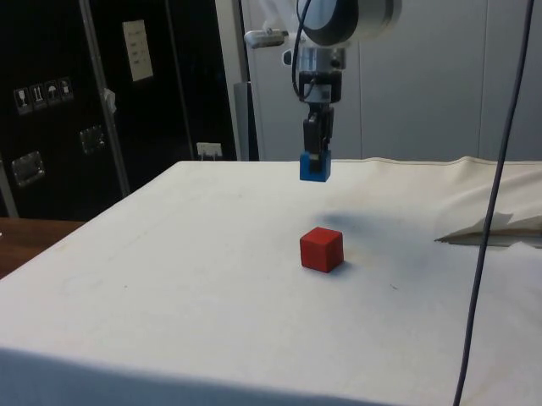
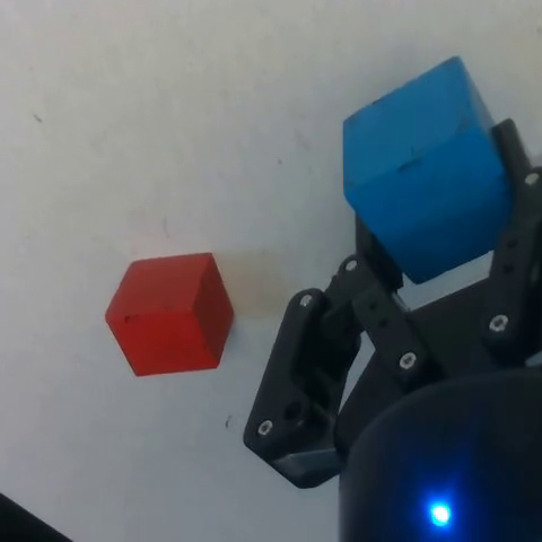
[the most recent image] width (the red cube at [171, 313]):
2.9 inches.
